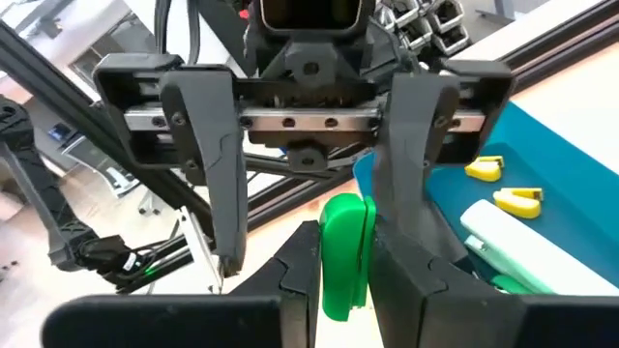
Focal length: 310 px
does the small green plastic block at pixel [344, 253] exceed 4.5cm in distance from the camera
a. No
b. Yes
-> b. Yes
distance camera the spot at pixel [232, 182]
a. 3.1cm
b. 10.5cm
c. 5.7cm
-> b. 10.5cm
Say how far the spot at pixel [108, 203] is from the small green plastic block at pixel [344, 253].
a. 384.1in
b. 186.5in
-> b. 186.5in
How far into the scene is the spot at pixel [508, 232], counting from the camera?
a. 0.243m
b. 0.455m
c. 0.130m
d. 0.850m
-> a. 0.243m
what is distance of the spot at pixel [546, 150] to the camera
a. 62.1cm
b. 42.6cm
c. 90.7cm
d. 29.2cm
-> d. 29.2cm
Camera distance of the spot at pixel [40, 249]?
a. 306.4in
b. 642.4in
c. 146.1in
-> c. 146.1in
